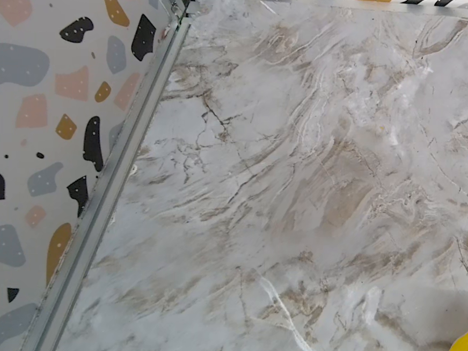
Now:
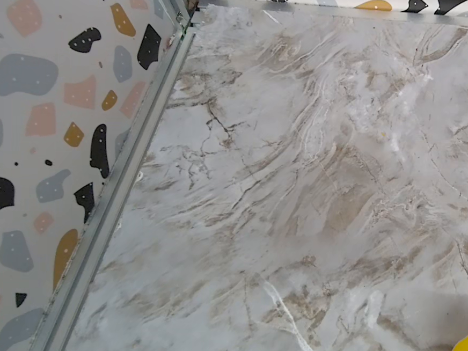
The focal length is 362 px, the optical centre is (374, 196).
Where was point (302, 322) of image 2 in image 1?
[299, 318]
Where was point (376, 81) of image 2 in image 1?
[375, 74]
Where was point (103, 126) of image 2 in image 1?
[96, 119]
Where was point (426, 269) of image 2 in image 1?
[425, 265]
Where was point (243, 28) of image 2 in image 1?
[240, 19]
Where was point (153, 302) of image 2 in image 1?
[148, 298]
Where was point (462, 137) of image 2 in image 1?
[462, 131]
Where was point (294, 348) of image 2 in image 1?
[291, 345]
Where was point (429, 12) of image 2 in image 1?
[429, 3]
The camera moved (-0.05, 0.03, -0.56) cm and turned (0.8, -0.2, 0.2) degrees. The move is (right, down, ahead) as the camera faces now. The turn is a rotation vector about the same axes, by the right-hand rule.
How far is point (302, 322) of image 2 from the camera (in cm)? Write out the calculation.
Same point in image 1: (299, 318)
Lens distortion: small, but non-square pixels can throw off triangulation
Depth by eye ≈ 31.0 cm
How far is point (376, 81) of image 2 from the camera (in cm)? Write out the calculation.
Same point in image 1: (375, 74)
Lens distortion: small, but non-square pixels can throw off triangulation
Depth by eye ≈ 43.0 cm
